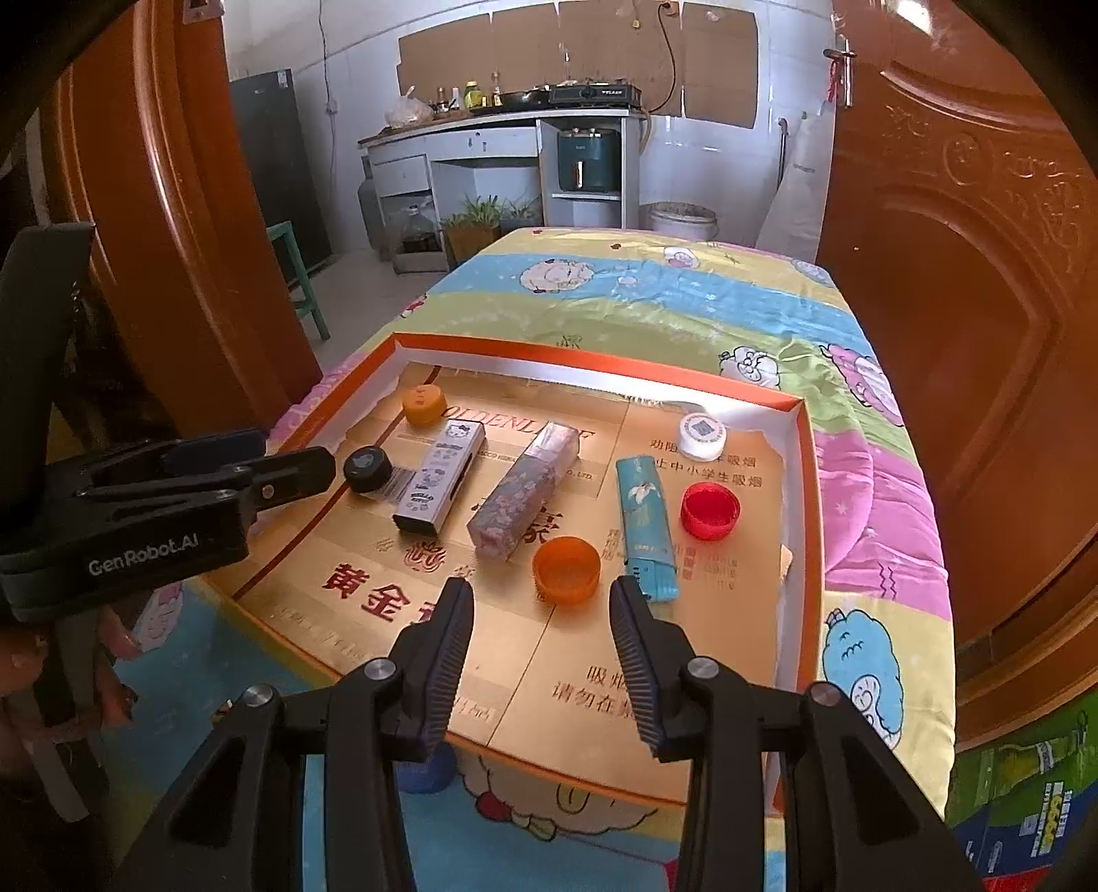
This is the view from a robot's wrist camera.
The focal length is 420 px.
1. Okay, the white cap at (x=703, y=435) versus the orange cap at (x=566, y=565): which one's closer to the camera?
The orange cap is closer.
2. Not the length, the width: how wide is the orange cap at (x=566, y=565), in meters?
Just about 0.030 m.
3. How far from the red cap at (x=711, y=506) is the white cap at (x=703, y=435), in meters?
Roughly 0.047 m in a straight line.
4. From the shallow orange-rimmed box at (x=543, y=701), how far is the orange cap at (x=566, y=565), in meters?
Best guess: 0.064 m.
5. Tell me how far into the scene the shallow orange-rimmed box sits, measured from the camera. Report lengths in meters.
It's roughly 0.146 m from the lens.
